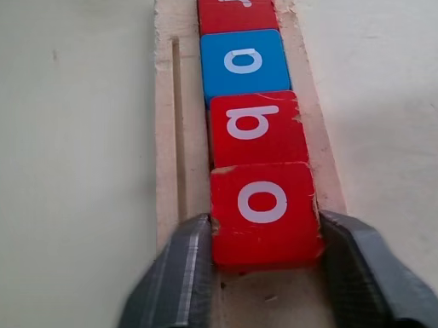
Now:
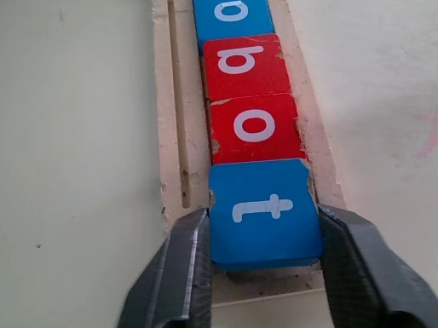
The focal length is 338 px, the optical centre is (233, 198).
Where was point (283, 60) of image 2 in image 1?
[301, 125]
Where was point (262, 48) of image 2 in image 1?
[277, 109]
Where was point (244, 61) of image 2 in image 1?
[257, 124]
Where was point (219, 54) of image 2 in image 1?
[228, 113]
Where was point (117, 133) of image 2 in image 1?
[113, 198]
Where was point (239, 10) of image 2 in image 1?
[251, 60]
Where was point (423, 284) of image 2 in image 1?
on the gripper
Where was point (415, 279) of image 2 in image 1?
on the gripper
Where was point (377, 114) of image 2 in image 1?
[405, 186]
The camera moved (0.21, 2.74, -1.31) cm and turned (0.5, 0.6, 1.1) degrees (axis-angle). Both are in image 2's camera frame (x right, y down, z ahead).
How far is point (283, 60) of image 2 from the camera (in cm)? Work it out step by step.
Match in image 1: (301, 125)
Lens distortion: small
With the camera's turn undone = (301, 125) rotated by (-0.5, -0.6, -1.1) degrees = (296, 127)
Shift in y = 127 - 60 = 67 px
Pixels from centre = 127 - 198 = -71 px
Depth = (focal length * move down - pixels from centre * move ahead) / shift = (338 * 2.74 - (-71) * (-1.31)) / 67 = (926.12 - 93.01) / 67 = 833.11 / 67 = 12.4 cm
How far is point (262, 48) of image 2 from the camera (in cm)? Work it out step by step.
Match in image 1: (277, 109)
Lens distortion: small
With the camera's turn undone = (277, 109) rotated by (-0.5, -0.6, -1.1) degrees = (272, 111)
Shift in y = 111 - 48 = 63 px
Pixels from centre = 111 - 198 = -87 px
Depth = (focal length * move down - pixels from centre * move ahead) / shift = (338 * 2.74 - (-87) * (-1.31)) / 63 = (926.12 - 113.97) / 63 = 812.15 / 63 = 12.9 cm
